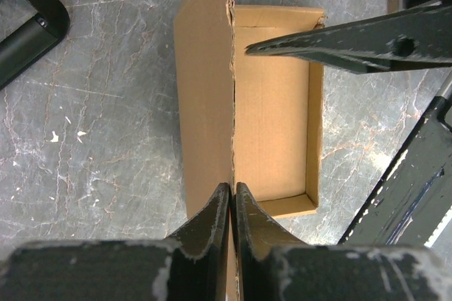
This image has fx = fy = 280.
Operator: Is the gripper more to the left than the brown corrugated-cardboard box seen at 248,97 is? (yes/no)
Robot: Yes
Operator: how much further forward from the jaw tips to the brown corrugated-cardboard box seen at 248,97
Robot: 16 cm
